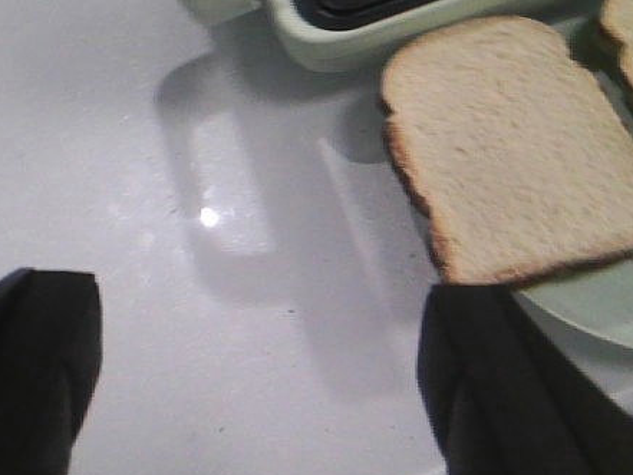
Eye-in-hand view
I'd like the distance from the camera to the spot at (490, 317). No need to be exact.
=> 11 centimetres.
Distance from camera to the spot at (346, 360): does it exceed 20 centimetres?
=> Yes.
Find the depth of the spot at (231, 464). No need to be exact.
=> 32 centimetres.
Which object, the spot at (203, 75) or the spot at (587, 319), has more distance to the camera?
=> The spot at (203, 75).
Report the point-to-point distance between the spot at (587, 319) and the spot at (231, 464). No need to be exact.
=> 17 centimetres.
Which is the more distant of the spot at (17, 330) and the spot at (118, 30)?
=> The spot at (118, 30).
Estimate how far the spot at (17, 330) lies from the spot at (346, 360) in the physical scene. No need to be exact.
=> 24 centimetres.
